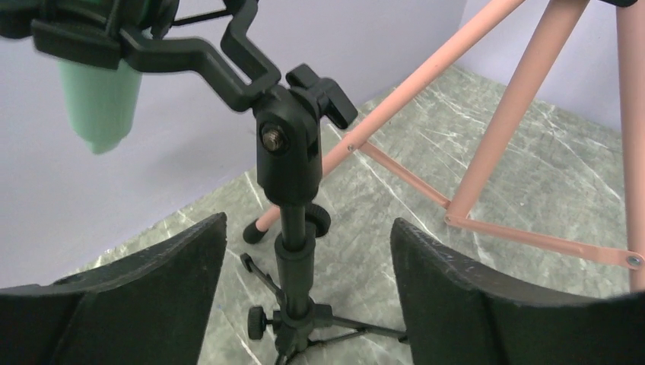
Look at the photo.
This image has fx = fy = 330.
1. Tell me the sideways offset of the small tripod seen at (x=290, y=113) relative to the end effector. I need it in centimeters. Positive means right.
-0.3
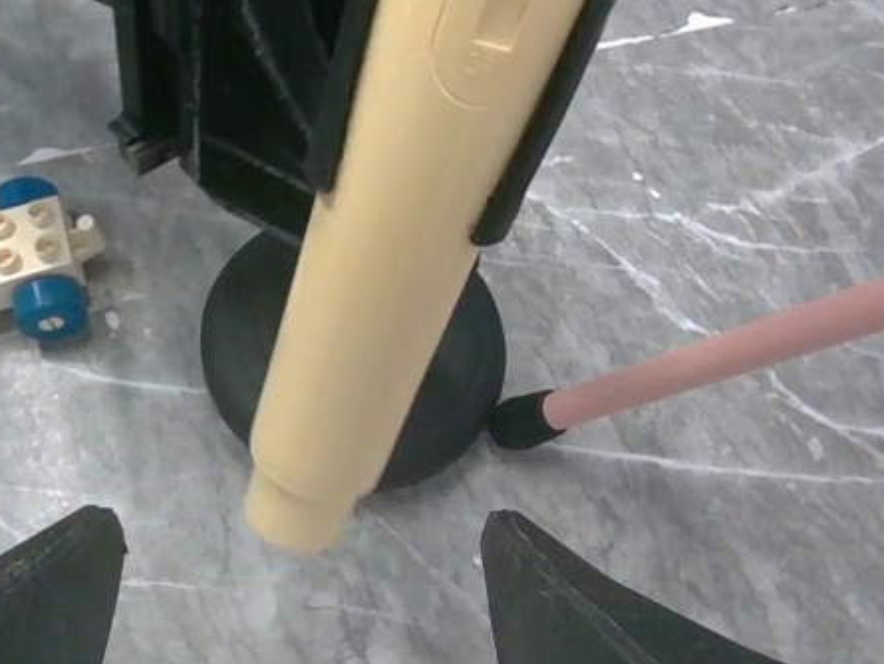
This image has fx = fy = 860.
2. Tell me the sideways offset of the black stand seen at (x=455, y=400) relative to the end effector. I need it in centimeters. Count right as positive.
+5.2
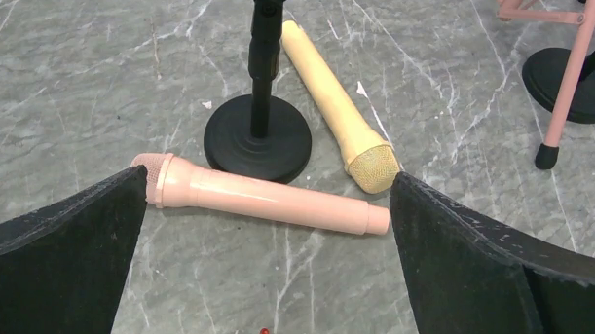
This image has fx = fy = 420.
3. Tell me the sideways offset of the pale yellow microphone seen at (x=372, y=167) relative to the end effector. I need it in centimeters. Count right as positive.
+8.6
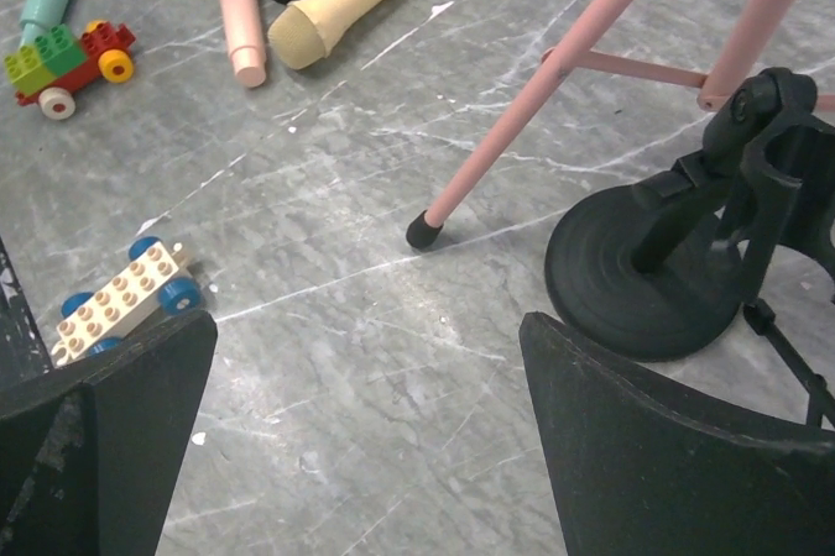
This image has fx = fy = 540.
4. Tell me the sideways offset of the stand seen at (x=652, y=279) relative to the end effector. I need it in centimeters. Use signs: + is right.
+16.7
